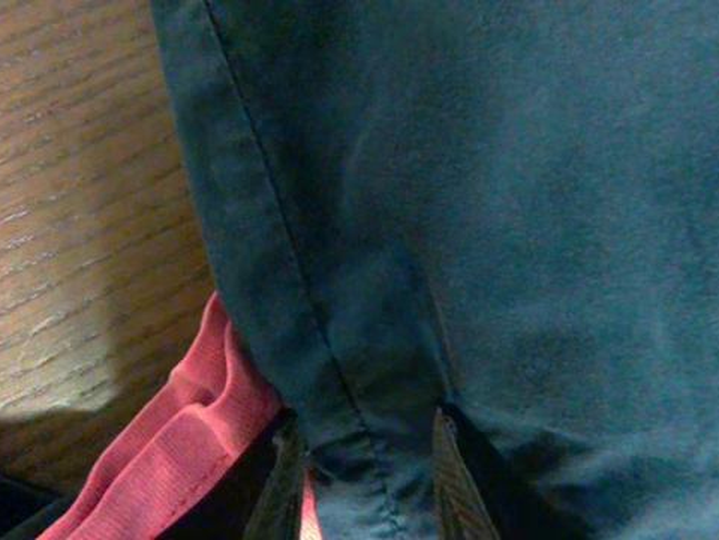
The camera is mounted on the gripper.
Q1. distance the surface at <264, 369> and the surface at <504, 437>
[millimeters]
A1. 47 mm

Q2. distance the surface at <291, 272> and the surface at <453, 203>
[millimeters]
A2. 33 mm

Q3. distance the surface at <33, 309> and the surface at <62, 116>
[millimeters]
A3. 38 mm

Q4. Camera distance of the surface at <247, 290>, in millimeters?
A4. 92 mm

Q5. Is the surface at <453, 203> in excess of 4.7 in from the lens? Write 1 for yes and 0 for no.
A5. 0

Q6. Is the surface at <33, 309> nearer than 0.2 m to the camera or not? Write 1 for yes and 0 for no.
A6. 1

